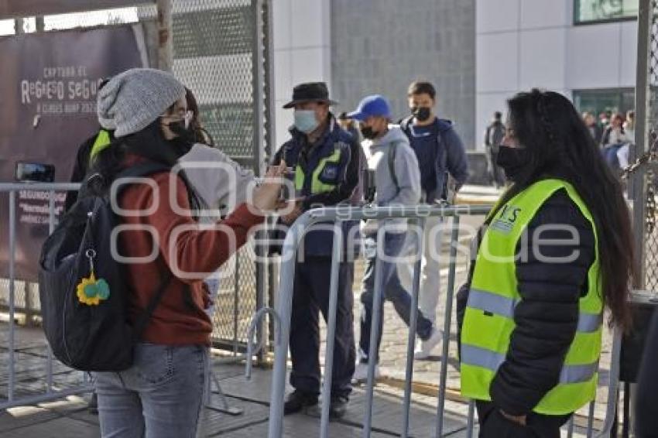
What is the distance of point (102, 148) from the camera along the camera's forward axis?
3.05 metres

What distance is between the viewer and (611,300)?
301 centimetres

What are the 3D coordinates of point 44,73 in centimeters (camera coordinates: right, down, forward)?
(-214, -110, 695)

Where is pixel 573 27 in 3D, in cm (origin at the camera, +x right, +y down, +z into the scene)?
(654, -513, 2473)

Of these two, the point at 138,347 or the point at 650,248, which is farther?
the point at 650,248

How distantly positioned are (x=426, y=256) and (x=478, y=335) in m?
4.39

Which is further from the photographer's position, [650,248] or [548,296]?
[650,248]

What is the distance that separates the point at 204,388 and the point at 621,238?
1.45 m

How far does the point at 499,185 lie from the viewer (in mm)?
23344

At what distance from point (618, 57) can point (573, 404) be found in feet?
75.6

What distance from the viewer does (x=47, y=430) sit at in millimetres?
5285

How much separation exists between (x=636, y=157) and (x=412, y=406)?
6.54 ft

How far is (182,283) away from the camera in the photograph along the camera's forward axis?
295 cm

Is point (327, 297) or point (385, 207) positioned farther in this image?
point (327, 297)

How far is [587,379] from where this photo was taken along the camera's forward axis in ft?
10.0

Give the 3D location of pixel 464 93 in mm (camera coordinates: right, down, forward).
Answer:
(3981, -3707, 27234)

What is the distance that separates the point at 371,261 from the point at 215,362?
4.42 ft

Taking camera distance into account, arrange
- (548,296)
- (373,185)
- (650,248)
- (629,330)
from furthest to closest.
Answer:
(373,185), (650,248), (629,330), (548,296)

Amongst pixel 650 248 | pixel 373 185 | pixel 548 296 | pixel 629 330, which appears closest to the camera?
pixel 548 296

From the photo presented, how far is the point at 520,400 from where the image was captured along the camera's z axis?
285 cm

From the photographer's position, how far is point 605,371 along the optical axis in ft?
19.9

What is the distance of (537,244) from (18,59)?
547cm

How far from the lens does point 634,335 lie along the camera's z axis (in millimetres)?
3791
